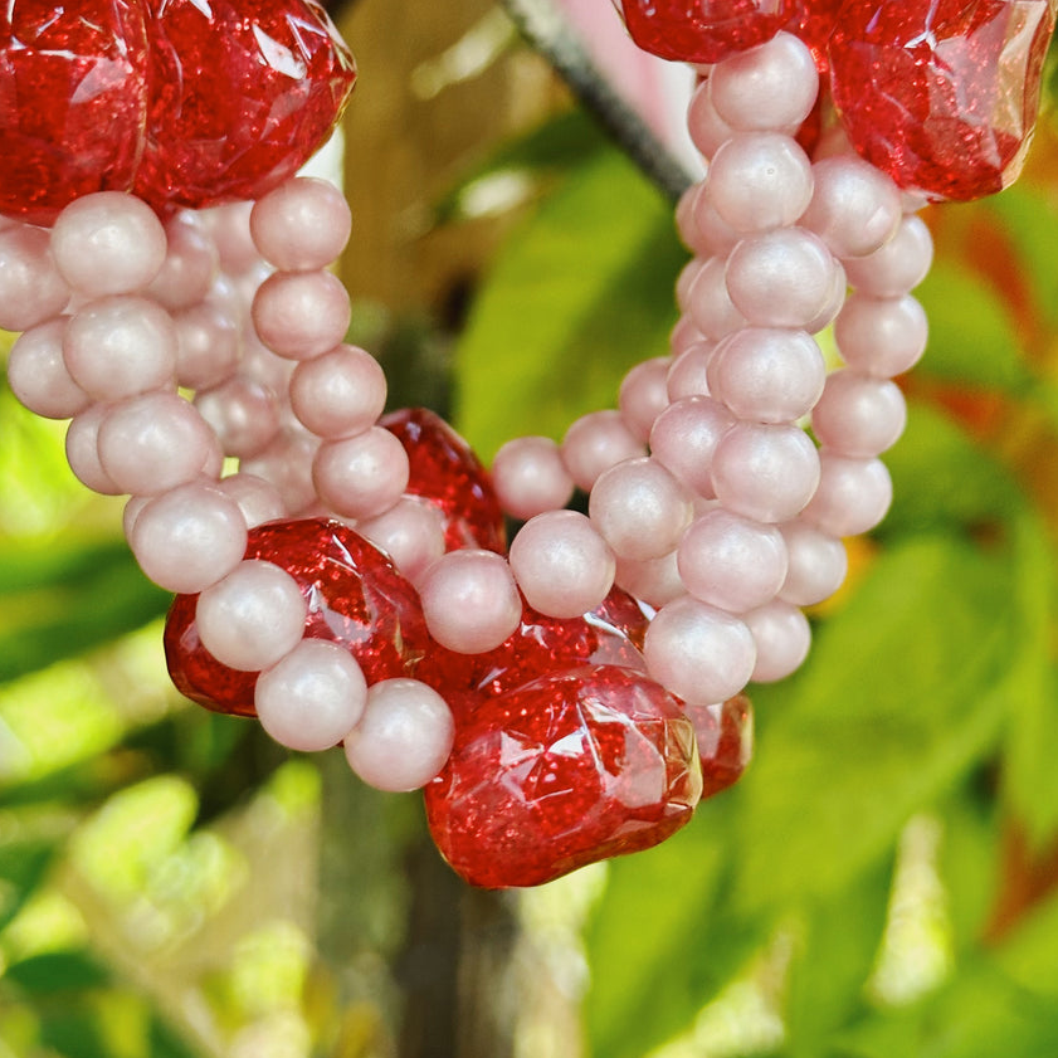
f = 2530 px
Estimate the distance between the camera and the red faceted bead located at column 946, row 49.
(A) 303 millimetres (B) 57 millimetres (C) 100 millimetres (D) 174 millimetres
=> D
How far is the green leaf located at column 876, row 720 from where the picture was taken?
(A) 276 millimetres (B) 167 millimetres
=> A
Compute the norm of the vector from the pink pearl bead located at column 766, row 375 to the green leaf located at column 876, row 720.
(A) 111 millimetres (B) 168 millimetres
=> A
